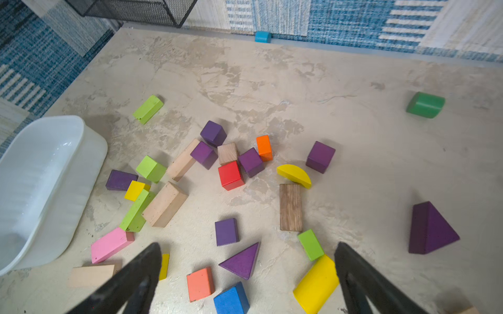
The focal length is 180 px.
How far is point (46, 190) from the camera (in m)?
0.357
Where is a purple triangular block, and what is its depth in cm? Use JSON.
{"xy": [240, 264], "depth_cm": 22.0}
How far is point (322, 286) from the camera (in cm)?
19.7
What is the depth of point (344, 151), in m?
0.277
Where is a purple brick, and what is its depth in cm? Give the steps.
Pixel: (213, 134)
Edge pixels: (203, 127), (224, 140)
Size in pixels = sqrt((224 - 203)**2 + (140 - 127)**2) = 25 px
Actual size ~ 4.1 cm
Distance from the camera = focal length * actual size / size in pixels = 180 * 4.1 / 25 = 29.5 cm
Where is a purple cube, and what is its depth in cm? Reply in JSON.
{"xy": [322, 153], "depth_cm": 25.3}
